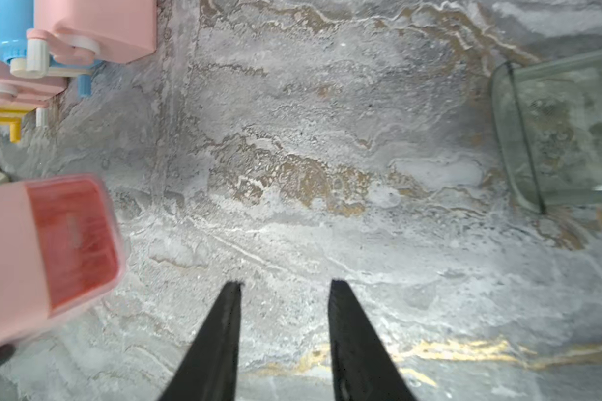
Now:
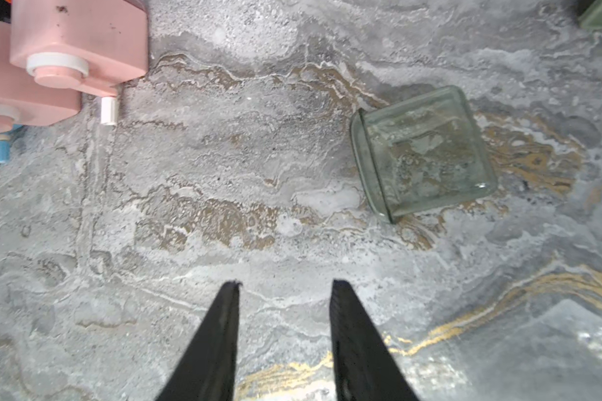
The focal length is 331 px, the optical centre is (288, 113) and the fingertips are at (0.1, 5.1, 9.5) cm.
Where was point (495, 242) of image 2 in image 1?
out of view
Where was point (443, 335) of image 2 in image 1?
[586, 357]
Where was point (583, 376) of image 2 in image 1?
out of view
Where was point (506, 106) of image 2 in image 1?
out of view
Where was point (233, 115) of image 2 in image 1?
[322, 63]
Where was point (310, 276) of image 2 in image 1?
[406, 255]
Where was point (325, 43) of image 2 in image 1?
out of view
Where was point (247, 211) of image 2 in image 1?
[333, 172]
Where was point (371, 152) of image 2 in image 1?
[521, 119]
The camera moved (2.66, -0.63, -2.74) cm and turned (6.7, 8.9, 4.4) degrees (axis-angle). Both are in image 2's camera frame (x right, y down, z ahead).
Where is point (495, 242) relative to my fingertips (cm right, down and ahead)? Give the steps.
Match in image 1: out of view, so can't triangulate
Depth by eye ≈ 15.8 cm
Right of the camera ≈ 9.9 cm
Down from the camera ≈ 5.8 cm
From the fingertips = (right, down, depth) − fingertips = (9.9, 5.8, 15.8) − (0.1, 5.1, 9.5) = (9.8, 0.7, 6.3) cm
Would closing now pinch that exact spot? no
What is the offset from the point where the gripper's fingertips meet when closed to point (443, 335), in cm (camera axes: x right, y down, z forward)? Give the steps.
Match in image 1: (586, 357)
Lens distortion: small
With the camera's turn undone = (586, 357) rotated by (-6.7, -8.9, -4.4) degrees = (542, 364)
Parallax in x = 542 − 443 = 99 px
Pixels from centre = 542 − 288 = 254 px
Depth = (focal length × move right − pixels from centre × move ahead) ÷ parallax = (331 × 2.66 − 254 × (-2.74)) ÷ 99 = (880.46 − (-695.96)) ÷ 99 = 1576.42 ÷ 99 = 15.9 cm
Right of the camera ≈ 7.5 cm
Down from the camera ≈ 10.0 cm
From the fingertips = (right, down, depth) − fingertips = (7.5, 10.0, 15.9) − (0.1, 5.1, 9.5) = (7.4, 4.9, 6.4) cm
Would closing now pinch that exact spot? no
